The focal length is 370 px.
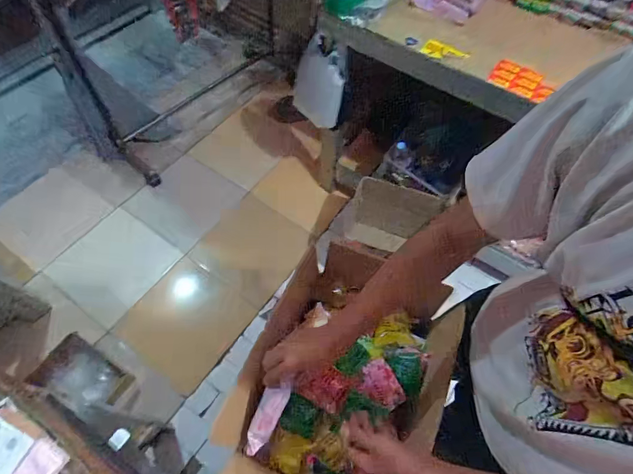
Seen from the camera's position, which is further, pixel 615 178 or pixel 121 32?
pixel 121 32

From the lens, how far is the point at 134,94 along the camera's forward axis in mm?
1589

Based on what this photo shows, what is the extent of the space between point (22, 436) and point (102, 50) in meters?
2.206

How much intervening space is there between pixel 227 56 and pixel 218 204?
1.103 m

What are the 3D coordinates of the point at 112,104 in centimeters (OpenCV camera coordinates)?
(-85.4, -55.7, 155.5)

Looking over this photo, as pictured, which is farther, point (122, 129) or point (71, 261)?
point (122, 129)

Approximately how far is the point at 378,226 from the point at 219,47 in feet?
4.815

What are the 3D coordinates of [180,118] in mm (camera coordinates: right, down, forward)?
(-664, -580, 1810)

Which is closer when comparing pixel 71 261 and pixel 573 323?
pixel 573 323

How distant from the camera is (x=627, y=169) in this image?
0.250 metres

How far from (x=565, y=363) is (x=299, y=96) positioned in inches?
45.79

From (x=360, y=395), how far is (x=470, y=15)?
1059 millimetres

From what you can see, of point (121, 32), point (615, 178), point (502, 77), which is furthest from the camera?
point (121, 32)

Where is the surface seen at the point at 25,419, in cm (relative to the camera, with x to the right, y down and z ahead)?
(-42.4, 26.6, 54.0)

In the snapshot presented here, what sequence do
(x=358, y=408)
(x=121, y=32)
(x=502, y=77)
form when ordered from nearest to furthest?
1. (x=358, y=408)
2. (x=502, y=77)
3. (x=121, y=32)

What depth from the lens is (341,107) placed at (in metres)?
1.225

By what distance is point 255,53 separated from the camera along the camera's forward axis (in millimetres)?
1964

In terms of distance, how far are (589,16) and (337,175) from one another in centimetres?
100.3

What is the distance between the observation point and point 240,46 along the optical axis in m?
2.185

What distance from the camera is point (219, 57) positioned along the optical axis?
224.9cm

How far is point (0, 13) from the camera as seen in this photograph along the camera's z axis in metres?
1.709

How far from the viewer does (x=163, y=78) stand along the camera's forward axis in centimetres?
222.0

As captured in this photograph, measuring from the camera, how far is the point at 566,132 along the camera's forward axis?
0.970ft
